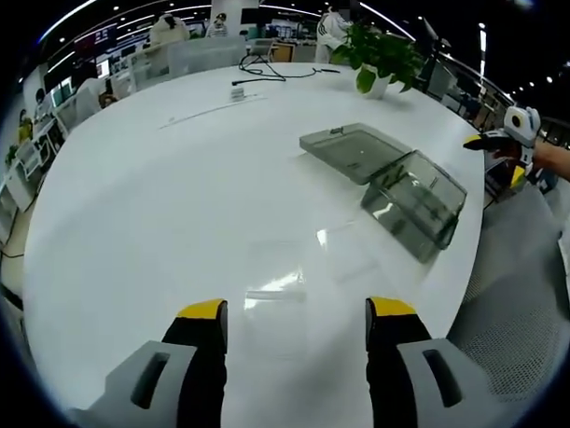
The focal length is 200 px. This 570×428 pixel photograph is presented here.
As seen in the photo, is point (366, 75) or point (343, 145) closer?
point (343, 145)

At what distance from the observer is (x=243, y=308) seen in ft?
0.498

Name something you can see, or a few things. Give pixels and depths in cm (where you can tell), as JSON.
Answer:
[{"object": "open plastic box", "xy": [413, 204], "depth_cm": 24.6}, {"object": "white table", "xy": [160, 198], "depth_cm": 21.8}, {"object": "clear dividers", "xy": [276, 292]}]

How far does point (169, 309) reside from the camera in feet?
0.461

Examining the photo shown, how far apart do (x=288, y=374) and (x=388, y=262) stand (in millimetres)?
150

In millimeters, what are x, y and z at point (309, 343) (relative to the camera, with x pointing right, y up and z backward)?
(19, -107, -136)

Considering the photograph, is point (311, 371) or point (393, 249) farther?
point (393, 249)

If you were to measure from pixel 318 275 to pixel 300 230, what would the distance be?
0.171 ft

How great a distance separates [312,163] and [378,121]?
12.04 inches

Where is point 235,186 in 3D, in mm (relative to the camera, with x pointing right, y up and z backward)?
(-62, 35, -240)

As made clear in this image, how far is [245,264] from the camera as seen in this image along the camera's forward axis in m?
0.177

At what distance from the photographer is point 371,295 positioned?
0.540 ft

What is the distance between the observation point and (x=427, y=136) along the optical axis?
447mm

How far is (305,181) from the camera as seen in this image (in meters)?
0.254

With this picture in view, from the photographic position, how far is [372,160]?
25.6cm

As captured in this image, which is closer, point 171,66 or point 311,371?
point 311,371

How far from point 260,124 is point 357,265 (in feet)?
0.996

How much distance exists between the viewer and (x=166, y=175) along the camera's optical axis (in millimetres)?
245
